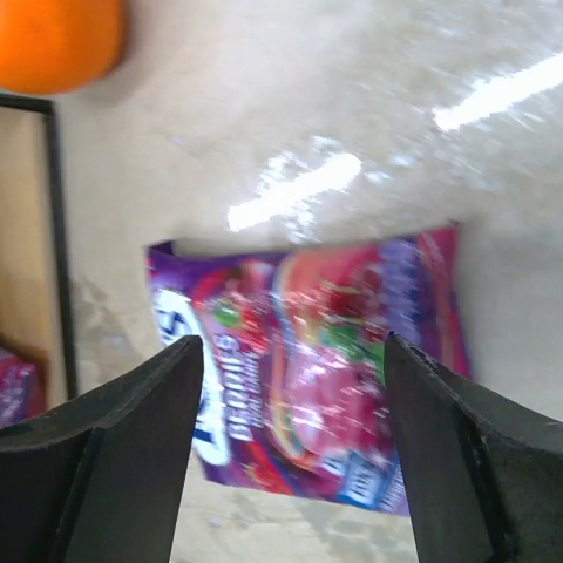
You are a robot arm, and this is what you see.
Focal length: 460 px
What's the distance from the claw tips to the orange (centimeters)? 15.6
